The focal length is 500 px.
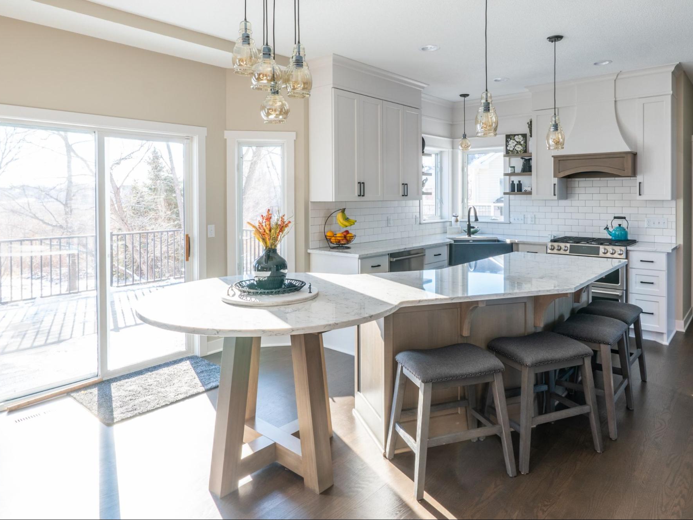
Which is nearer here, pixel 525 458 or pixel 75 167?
pixel 525 458

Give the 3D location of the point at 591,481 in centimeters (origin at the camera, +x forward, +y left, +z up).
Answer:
(244, -119, -108)

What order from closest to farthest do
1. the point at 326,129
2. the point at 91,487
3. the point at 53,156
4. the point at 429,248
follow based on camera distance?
the point at 91,487 < the point at 53,156 < the point at 326,129 < the point at 429,248

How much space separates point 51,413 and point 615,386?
3.89 meters

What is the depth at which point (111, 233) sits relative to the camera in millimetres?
4029

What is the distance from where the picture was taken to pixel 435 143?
6405 millimetres

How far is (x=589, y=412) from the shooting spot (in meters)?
2.72

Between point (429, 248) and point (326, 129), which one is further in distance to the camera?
point (429, 248)

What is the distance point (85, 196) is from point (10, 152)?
57cm

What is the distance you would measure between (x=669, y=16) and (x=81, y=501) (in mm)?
4732

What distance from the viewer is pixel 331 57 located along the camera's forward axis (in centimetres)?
448

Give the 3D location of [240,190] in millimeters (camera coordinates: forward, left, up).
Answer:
(4751, 999, 660)

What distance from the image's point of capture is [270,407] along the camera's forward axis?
133 inches

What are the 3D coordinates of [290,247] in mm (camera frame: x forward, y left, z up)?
(4790, 531, 119)

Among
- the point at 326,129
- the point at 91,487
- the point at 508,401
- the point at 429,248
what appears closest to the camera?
the point at 91,487

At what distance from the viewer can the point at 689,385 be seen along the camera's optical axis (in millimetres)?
3711

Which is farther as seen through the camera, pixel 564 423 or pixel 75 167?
pixel 75 167

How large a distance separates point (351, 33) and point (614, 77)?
294 cm

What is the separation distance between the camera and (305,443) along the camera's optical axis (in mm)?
2410

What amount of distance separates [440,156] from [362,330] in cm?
426

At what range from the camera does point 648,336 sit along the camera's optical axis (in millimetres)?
4970

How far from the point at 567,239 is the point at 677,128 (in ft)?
4.99

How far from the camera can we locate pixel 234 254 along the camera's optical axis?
4.72 m
